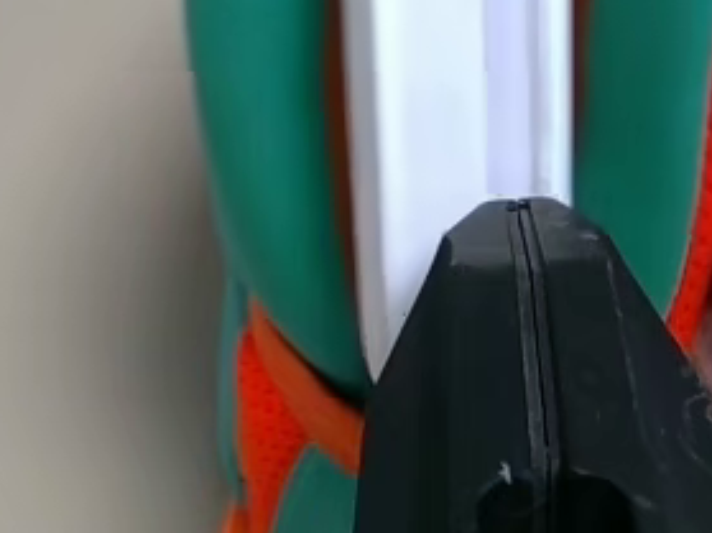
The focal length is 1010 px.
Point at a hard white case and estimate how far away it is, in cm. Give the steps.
Position in the image: (455, 42)
Edges: (344, 85), (574, 76)
Size in the image = sqrt((574 - 344)**2 + (85 - 76)**2) = 230 px
Physical size ~ 3.1 cm
Depth = focal length * physical size / size in the image = 1010 * 3.1 / 230 = 13.6 cm
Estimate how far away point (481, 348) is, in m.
0.091
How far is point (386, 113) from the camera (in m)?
0.130
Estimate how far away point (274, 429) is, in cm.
18.3
